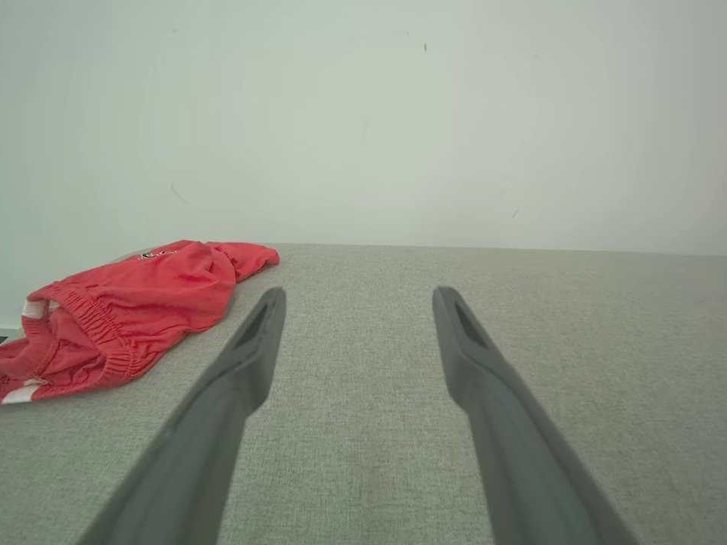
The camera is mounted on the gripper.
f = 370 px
Depth estimate for the spot at pixel (495, 157), please. Give it in centimetres.

60.4 cm from the camera.

Work out which of the spot at pixel (190, 457) and the spot at pixel (694, 268) is closer to the camera.

The spot at pixel (190, 457) is closer.

i need the depth for the spot at pixel (341, 70)
Give it in centimetres.

Its depth is about 54.9 cm.

In terms of distance to the camera, which is greater: the spot at pixel (344, 177) or the spot at pixel (431, 498)?

The spot at pixel (344, 177) is farther.

Depth of the spot at pixel (513, 468) from the viewer? Give it in centimetres.

Looks like 6.2 cm.

